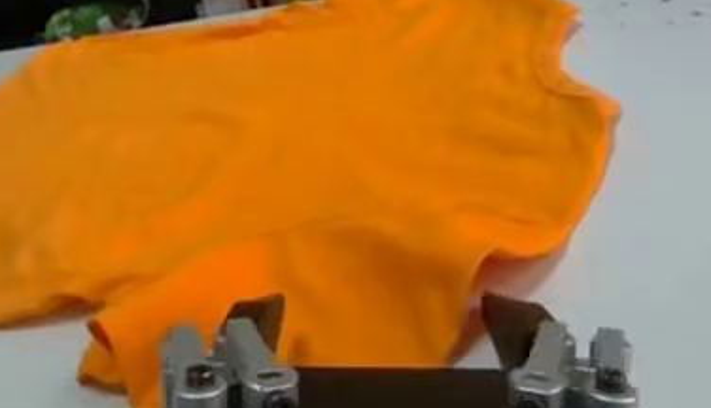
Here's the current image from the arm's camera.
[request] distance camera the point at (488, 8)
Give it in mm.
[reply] 493 mm
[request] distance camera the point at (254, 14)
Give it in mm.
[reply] 638 mm
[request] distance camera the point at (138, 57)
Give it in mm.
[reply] 598 mm
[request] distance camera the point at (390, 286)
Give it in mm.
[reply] 253 mm
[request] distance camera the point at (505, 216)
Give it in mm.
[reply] 265 mm
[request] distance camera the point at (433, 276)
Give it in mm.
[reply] 250 mm
